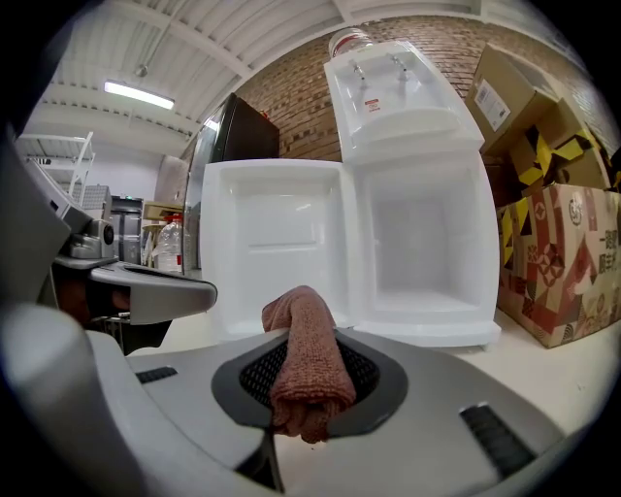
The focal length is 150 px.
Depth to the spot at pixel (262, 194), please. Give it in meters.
Around 0.286 m
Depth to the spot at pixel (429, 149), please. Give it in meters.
Around 0.208 m
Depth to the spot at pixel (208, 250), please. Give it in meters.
Around 0.232 m
